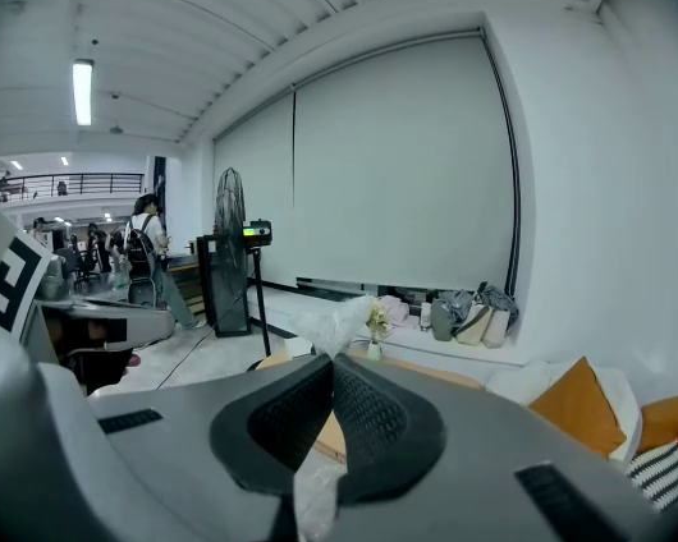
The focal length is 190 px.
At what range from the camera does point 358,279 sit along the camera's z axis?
1.589 metres

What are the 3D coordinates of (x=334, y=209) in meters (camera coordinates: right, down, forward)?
(-0.037, -0.522, 1.576)

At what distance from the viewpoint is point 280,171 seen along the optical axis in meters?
1.797

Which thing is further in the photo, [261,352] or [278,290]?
[278,290]

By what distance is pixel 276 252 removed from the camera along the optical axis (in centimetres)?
202.2

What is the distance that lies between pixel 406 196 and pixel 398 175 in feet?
0.529

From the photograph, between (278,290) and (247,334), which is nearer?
(247,334)

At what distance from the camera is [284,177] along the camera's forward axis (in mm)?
1781

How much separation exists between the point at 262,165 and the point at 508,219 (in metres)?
2.312

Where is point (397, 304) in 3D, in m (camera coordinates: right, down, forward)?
(0.444, 0.259, 1.431)

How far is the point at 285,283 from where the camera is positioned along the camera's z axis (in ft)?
6.669

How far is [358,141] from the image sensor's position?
1.348m

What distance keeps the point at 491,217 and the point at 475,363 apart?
928 mm

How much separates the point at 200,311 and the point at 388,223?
269.6cm

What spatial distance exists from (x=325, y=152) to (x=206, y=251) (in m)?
1.468

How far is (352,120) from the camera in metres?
1.332

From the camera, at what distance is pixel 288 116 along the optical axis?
1626 mm

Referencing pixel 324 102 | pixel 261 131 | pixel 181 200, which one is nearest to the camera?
pixel 324 102

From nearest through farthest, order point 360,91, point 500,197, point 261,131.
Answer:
point 500,197
point 360,91
point 261,131

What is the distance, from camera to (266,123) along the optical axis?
5.861 ft

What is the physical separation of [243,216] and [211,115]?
7.959 ft

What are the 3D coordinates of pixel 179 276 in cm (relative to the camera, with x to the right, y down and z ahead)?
(-216.6, 8.9, 218.6)
